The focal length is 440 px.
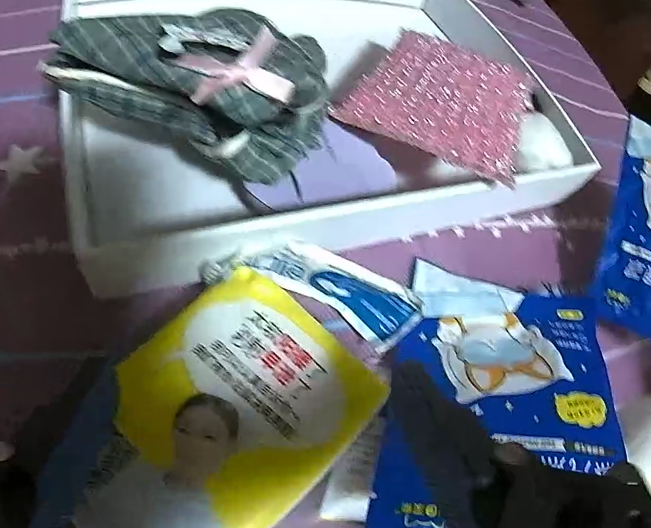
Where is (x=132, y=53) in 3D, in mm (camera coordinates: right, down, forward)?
(-60, -68, 118)

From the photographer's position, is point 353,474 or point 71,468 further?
point 353,474

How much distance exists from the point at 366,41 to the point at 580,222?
0.184m

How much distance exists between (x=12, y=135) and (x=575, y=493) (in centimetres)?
23.4

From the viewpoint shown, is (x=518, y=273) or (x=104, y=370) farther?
(x=518, y=273)

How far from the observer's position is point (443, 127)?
0.184 metres

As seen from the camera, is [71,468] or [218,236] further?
[218,236]

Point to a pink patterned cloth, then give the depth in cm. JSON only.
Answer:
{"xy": [443, 105], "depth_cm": 19.2}

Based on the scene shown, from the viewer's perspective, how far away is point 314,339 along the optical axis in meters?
0.136

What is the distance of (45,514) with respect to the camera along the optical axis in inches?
2.22

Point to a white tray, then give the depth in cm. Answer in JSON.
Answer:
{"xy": [314, 226], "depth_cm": 14.8}

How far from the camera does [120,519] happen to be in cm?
9.3

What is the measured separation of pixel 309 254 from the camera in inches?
6.34

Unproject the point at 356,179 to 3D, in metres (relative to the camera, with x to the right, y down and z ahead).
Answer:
(0.014, -0.038, 0.196)

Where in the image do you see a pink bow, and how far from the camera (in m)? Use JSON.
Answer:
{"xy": [247, 70], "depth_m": 0.122}

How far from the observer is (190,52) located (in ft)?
0.402

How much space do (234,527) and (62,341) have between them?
87mm

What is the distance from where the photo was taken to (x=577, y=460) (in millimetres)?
121

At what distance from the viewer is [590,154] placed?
0.725 ft

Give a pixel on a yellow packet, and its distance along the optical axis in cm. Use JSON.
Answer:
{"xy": [243, 426], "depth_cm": 11.6}

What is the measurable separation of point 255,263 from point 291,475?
73mm
